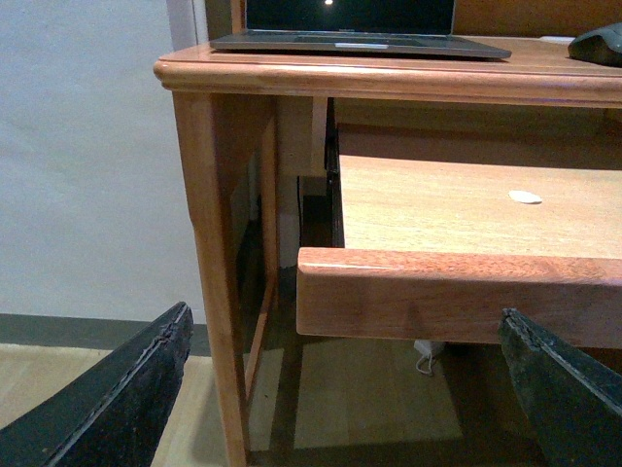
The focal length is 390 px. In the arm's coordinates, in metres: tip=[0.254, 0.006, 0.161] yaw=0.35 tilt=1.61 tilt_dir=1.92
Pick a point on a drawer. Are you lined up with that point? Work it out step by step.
Drawer: at (402, 190)
Where the gripper would land if it went straight down: (331, 453)
Gap right in the picture ≈ 0.065 m
Gap up in the picture ≈ 0.209 m
Picture right, in the arm's axes = (cos(yaw), sin(yaw)) = (cos(0.35), sin(0.35)) = (0.939, 0.343)
Picture up, in the arm's axes = (-sin(yaw), cos(yaw)) = (-0.343, 0.939)
Move = gap right × picture right + gap up × picture up = 0.065 × (0.939, 0.343) + 0.209 × (-0.343, 0.939) = (-0.011, 0.219) m
New position = tip + move = (0.254, 0.006) + (-0.011, 0.219) = (0.243, 0.225) m
Length of the move = √((-0.011)² + 0.219²) = 0.219 m
Lined up (within 0.02 m)? 0.219 ≥ 0.02, so no
